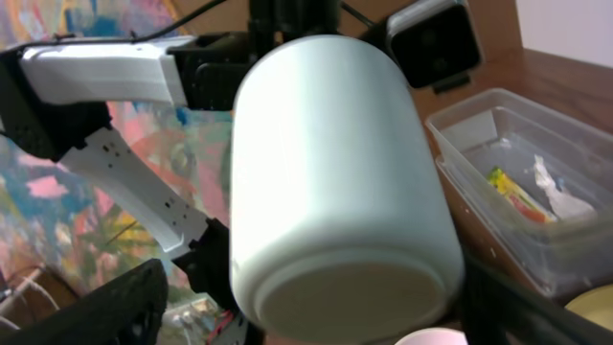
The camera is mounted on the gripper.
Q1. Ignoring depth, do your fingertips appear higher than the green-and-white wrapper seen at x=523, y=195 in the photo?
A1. no

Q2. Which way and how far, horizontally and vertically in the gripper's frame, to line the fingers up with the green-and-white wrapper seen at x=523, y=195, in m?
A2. 0.298 m to the right and 0.134 m down

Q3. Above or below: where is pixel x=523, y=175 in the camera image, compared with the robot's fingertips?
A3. above

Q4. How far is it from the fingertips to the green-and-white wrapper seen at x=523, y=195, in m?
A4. roughly 0.443 m

